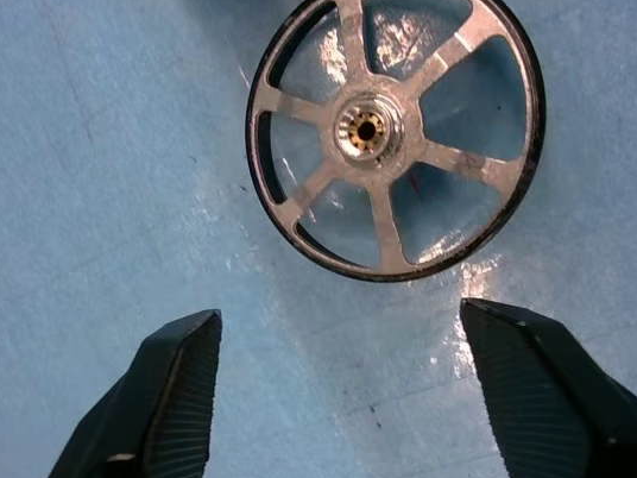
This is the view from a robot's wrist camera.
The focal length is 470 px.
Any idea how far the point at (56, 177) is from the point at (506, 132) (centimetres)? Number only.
17.6
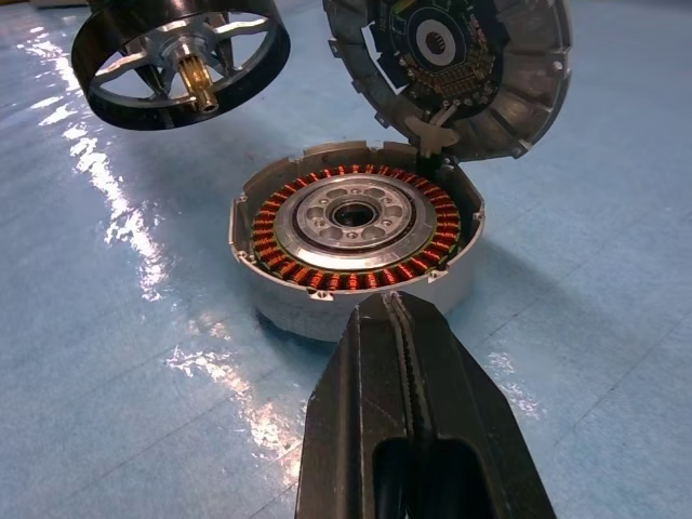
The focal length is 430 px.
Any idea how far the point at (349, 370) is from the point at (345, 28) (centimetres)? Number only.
14.0
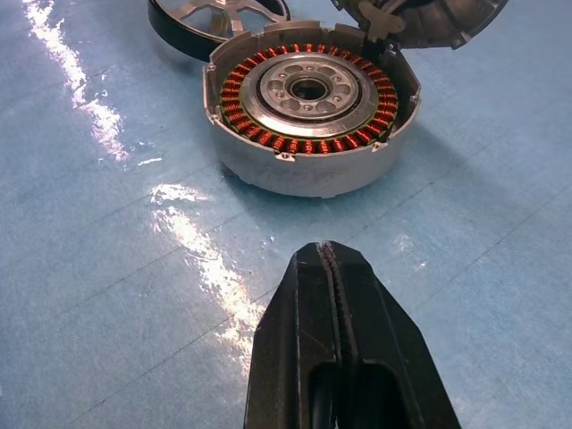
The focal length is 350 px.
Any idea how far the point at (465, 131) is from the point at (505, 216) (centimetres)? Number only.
5.3
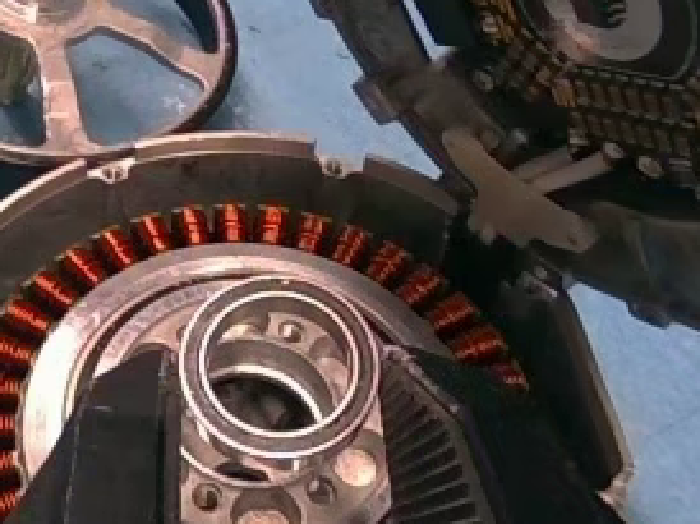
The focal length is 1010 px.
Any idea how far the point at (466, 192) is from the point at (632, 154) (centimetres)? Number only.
2.8
